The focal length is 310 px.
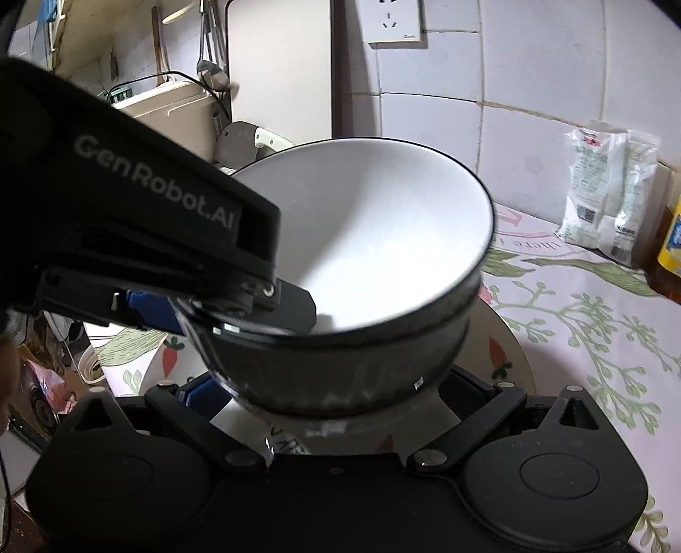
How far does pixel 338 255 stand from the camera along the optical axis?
15.2 centimetres

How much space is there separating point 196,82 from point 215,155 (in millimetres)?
169

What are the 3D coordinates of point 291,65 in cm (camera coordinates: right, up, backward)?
(-6.8, 35.5, -39.2)

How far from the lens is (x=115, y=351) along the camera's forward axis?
229mm

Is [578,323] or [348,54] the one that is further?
[348,54]

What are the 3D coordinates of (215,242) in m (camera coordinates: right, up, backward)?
(-0.025, 0.011, -0.061)

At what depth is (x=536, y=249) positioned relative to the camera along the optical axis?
28.2 centimetres

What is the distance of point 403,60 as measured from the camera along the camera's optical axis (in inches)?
12.91

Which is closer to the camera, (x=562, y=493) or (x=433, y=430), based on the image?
(x=562, y=493)

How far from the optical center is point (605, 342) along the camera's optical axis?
18.3 centimetres

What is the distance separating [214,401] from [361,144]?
127 mm

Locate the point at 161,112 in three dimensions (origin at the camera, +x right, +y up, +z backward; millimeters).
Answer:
(-320, 336, -447)

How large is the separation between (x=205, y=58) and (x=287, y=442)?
702 mm

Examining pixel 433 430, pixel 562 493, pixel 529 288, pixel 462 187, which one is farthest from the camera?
pixel 529 288

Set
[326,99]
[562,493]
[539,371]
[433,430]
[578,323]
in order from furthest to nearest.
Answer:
[326,99] > [578,323] > [539,371] > [433,430] > [562,493]

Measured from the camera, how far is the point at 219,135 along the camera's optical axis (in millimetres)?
576

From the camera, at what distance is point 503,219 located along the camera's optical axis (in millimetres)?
330

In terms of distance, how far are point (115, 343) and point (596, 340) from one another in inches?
16.21

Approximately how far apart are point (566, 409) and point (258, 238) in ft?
0.308

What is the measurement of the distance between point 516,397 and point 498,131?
0.361 m

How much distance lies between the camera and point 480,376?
15.0 cm

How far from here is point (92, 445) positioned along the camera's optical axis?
0.048 meters
